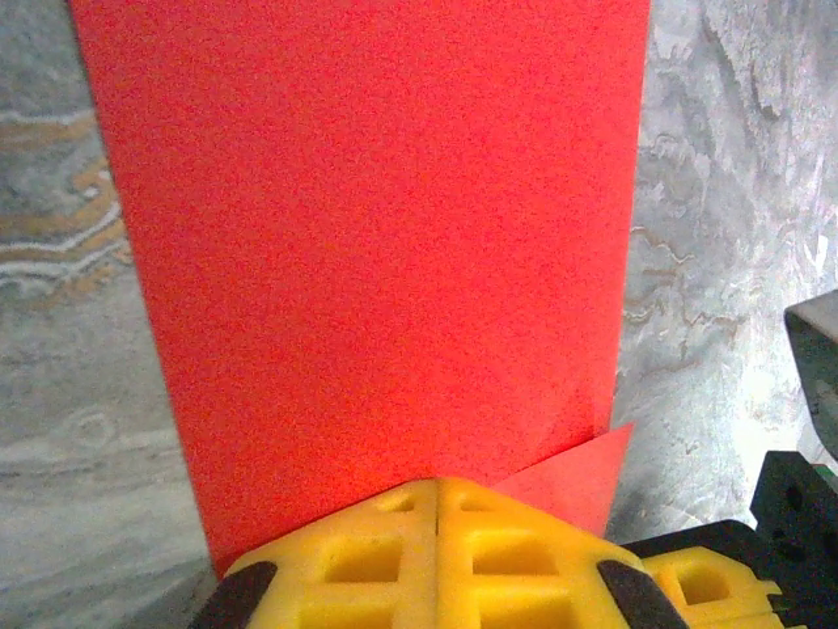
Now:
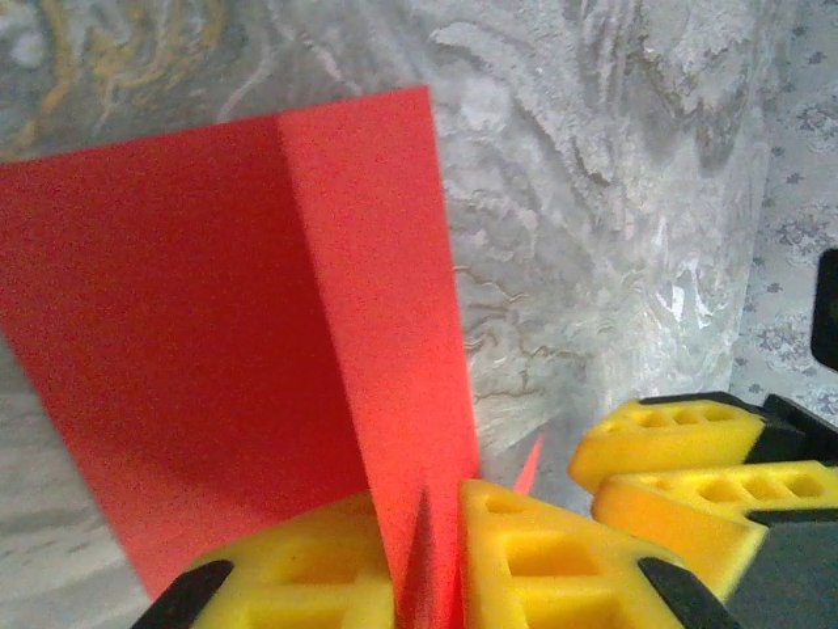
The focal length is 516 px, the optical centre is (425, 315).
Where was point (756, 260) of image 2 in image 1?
out of view
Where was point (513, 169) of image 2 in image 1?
[694, 106]
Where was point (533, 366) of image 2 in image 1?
[692, 336]
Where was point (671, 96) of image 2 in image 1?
out of view
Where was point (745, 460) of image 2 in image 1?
out of view
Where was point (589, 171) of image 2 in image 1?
[762, 104]
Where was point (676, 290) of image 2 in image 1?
[821, 239]
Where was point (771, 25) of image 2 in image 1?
out of view
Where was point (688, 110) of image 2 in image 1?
out of view
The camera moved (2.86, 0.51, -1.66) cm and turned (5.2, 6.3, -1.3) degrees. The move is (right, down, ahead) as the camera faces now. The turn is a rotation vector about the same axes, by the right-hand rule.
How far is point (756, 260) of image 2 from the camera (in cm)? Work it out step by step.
In image 1: out of view, so can't triangulate
Depth by eye ≈ 55.7 cm
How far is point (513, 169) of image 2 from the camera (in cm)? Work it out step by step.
In image 1: (694, 106)
Lens distortion: small
Corrected for the turn = (694, 106) rotated by (-5.2, -6.3, 1.3) degrees = (622, 172)
Shift in x = 622 − 513 = 109 px
Pixels from centre = 622 − 425 = 197 px
Depth = (focal length × move right − pixels from centre × move ahead) ÷ shift = (516 × 2.86 − 197 × (-1.66)) ÷ 109 = (1475.76 − (-327.02)) ÷ 109 = 1802.78 ÷ 109 = 16.5 cm
